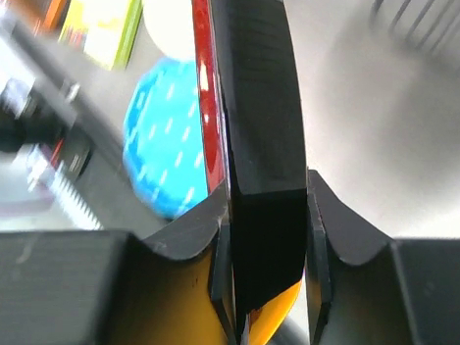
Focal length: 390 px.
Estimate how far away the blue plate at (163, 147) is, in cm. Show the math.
Actual size ~ 20.1 cm
Edge pixels: (155, 66), (169, 217)
Size in the image = sqrt((169 - 155)**2 + (217 - 66)**2) = 152 px
Depth = focal length * actual size / size in the image = 390 * 20.1 / 152 = 51.6 cm
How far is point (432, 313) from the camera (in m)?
0.030
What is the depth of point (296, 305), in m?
0.424
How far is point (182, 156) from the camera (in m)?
0.497
